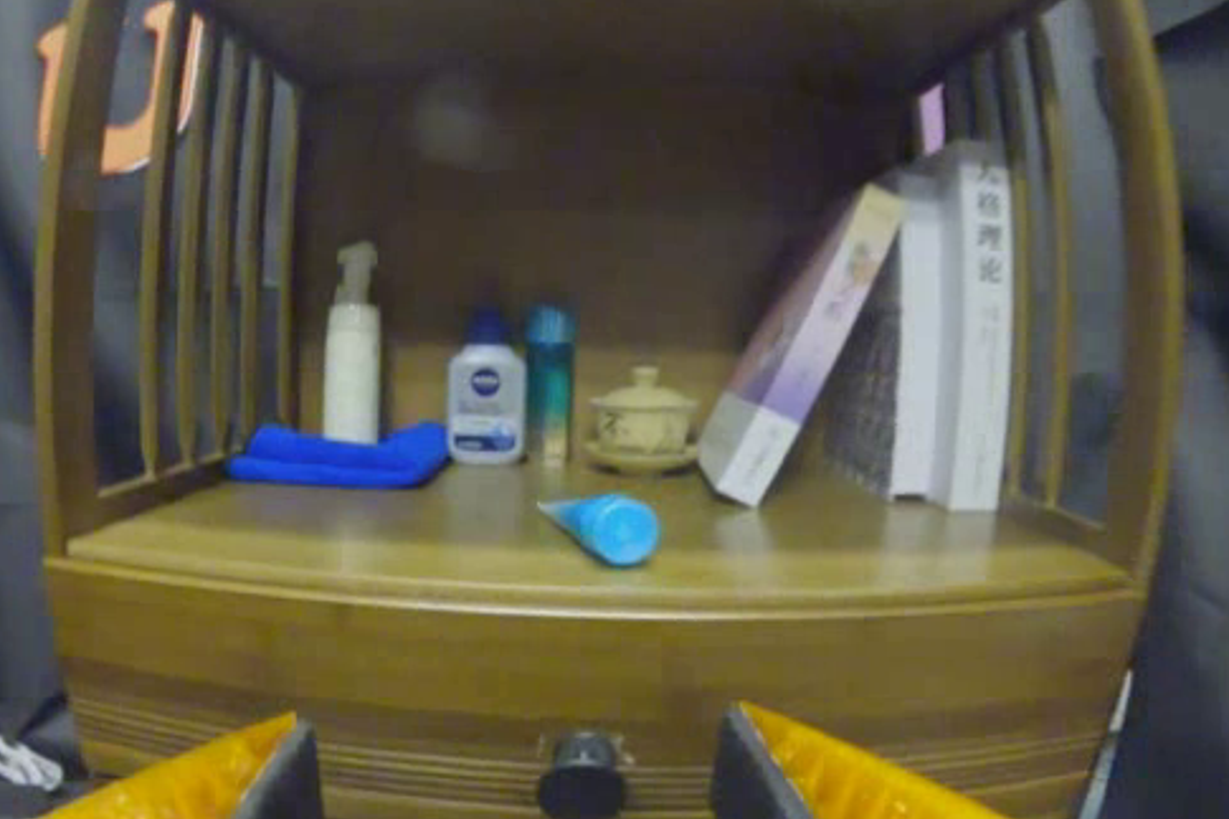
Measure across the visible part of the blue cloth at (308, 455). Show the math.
Physical size ≈ 15.2 cm
Endpoints: (231, 457), (447, 454)
Size in the image = √((447 − 231)² + (457 − 454)²) = 216 px
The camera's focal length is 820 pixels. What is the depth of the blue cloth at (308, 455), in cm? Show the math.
Distance = focal length × physical size / size in the image = 820 × 15.2 / 216 = 57.7 cm
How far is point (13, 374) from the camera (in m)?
0.984
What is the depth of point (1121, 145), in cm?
30.0
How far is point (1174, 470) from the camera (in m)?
0.754
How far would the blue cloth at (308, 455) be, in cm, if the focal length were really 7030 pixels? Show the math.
Distance = focal length × physical size / size in the image = 7030 × 15.2 / 216 = 494.7 cm
